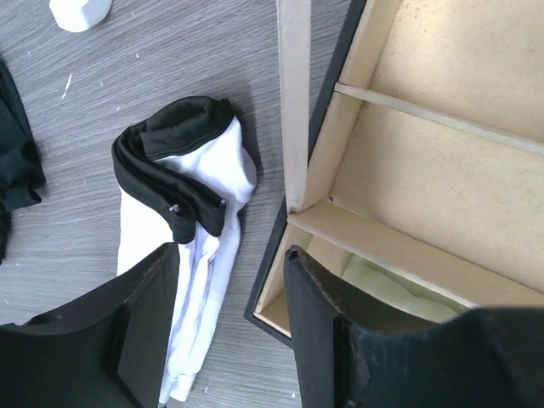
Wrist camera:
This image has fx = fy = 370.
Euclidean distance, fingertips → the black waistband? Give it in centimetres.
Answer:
Estimated at 8.7 cm.
